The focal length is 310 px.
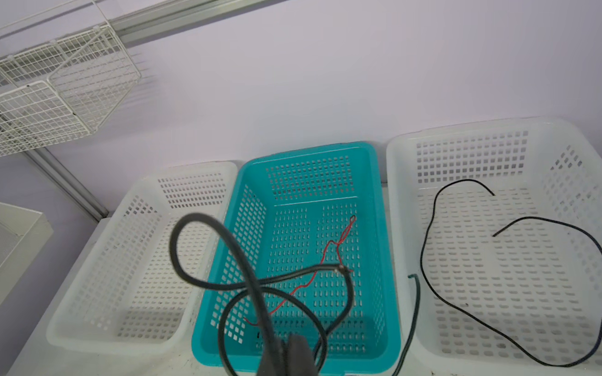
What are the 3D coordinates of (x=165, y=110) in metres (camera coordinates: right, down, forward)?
(-0.264, -0.142, 0.580)

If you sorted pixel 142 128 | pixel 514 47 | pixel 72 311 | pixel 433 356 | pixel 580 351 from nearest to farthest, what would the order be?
1. pixel 433 356
2. pixel 580 351
3. pixel 514 47
4. pixel 72 311
5. pixel 142 128

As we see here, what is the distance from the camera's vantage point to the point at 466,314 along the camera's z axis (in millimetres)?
435

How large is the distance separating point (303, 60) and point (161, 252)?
477mm

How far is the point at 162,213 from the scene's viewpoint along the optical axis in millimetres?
715

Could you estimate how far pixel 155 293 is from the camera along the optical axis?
59.4 cm

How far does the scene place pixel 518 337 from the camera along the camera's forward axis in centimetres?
41.0

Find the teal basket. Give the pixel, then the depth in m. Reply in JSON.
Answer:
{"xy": [313, 155], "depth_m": 0.583}

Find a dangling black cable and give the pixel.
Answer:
[253,286]

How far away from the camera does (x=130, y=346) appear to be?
1.393ft

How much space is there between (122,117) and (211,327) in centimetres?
43.2

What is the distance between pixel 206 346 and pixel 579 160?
55.8 centimetres

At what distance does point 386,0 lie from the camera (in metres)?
0.415

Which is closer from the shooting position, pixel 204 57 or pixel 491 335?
pixel 491 335

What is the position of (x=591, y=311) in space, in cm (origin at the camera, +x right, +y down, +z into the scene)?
(35.7, 14.2, 40.9)

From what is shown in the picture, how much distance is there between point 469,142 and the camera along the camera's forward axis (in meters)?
0.528

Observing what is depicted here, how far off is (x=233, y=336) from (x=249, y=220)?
187mm

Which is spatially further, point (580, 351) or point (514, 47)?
point (514, 47)

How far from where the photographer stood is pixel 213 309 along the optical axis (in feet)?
1.448
